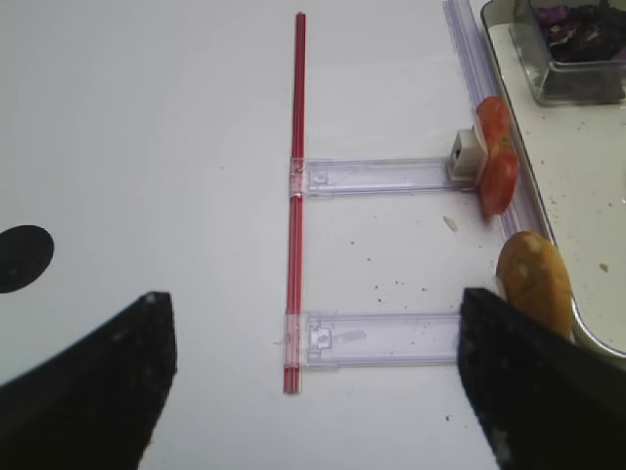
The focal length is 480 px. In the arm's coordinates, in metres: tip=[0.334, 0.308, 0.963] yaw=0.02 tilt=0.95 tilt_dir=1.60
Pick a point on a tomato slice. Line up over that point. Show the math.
Tomato slice: pixel (496, 186)
Spot straight below the gripper: (320, 443)
Offset right in the picture ≈ 0.130 m
Offset up in the picture ≈ 0.158 m
Picture right, in the arm's axes = (cos(yaw), sin(yaw)) = (cos(0.02), sin(0.02)) = (1.000, 0.020)
Picture up, in the arm's axes = (-sin(yaw), cos(yaw)) = (-0.020, 1.000)
Move = offset right × picture right + offset up × picture up = 0.130 × (1.000, 0.020) + 0.158 × (-0.020, 1.000) = (0.127, 0.161) m
New position = tip + move = (0.334, 0.308) + (0.127, 0.161) = (0.461, 0.469) m
Length of the move = √(0.127² + 0.161²) = 0.205 m
Lined up before the move (within 0.02 m)? 0.205 ≥ 0.02, so no
